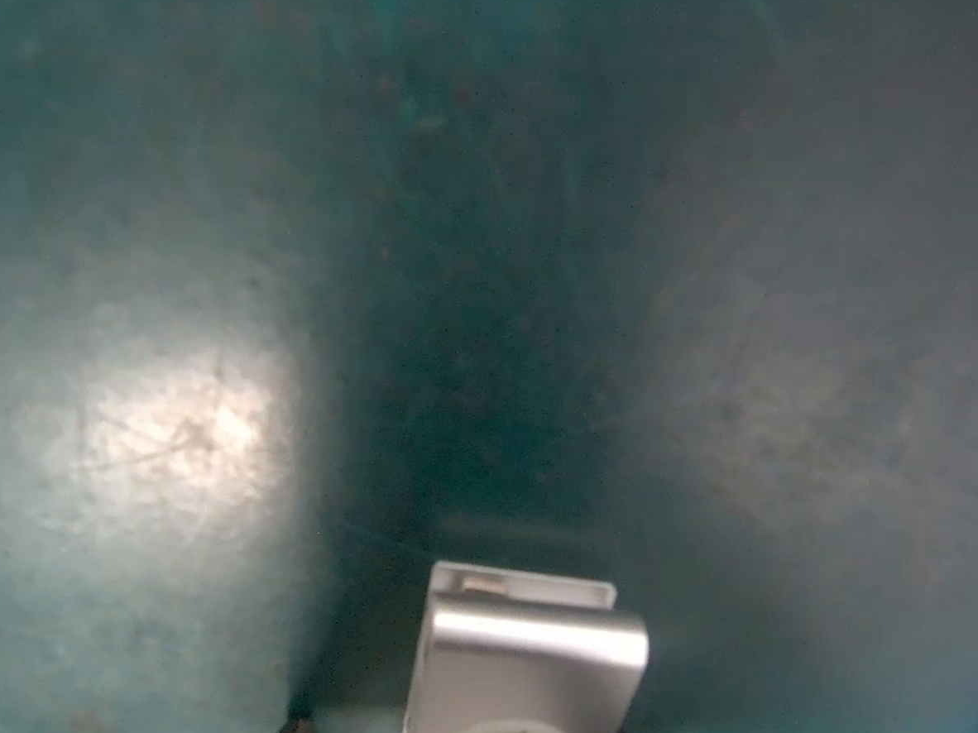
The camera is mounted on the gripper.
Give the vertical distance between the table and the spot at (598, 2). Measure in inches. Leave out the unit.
0.0

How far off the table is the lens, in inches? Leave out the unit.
2.4

